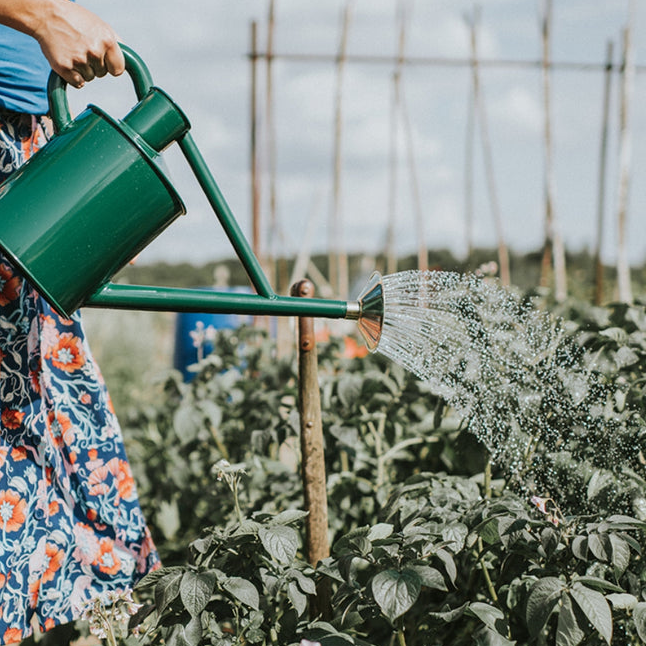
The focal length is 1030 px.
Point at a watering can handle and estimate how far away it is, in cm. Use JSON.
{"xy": [61, 88], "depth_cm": 158.7}
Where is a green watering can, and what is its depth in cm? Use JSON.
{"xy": [127, 213], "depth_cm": 153.6}
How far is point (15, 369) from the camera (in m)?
1.78
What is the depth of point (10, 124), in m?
1.74
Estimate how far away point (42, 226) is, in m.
1.50
